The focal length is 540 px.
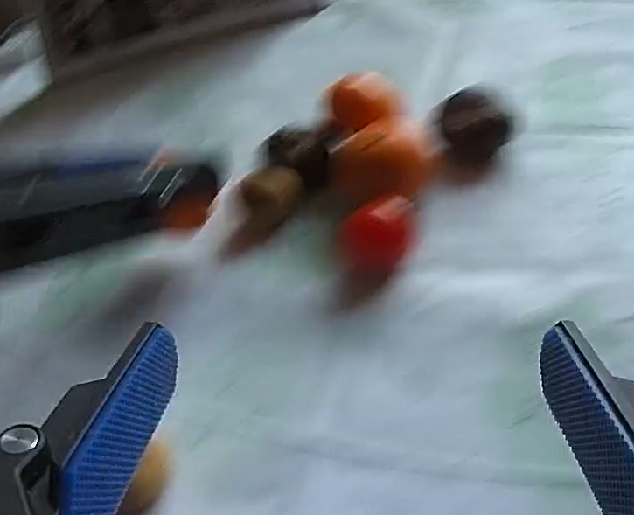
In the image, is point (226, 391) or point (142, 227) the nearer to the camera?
point (142, 227)

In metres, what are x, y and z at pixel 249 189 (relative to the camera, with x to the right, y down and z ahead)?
(-0.030, -0.030, 0.239)

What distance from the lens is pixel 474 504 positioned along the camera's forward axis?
0.14 m

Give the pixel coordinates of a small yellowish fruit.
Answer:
(146,481)

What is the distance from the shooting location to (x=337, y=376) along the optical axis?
18.5cm

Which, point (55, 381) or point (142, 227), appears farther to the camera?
point (55, 381)

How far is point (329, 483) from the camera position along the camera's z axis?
158 millimetres

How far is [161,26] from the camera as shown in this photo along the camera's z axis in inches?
17.82

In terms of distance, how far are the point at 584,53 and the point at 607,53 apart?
0.051 feet

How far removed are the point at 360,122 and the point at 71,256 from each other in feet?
0.52

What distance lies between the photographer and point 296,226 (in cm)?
24.5

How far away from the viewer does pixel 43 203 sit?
0.411 ft

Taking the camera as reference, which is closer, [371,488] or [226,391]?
[371,488]

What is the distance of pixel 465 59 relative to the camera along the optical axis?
318 millimetres

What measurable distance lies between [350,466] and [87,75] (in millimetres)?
465

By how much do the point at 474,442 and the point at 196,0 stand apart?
17.19 inches

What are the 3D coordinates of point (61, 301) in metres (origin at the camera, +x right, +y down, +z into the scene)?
(-0.127, 0.025, 0.247)

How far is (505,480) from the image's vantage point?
14.3 centimetres
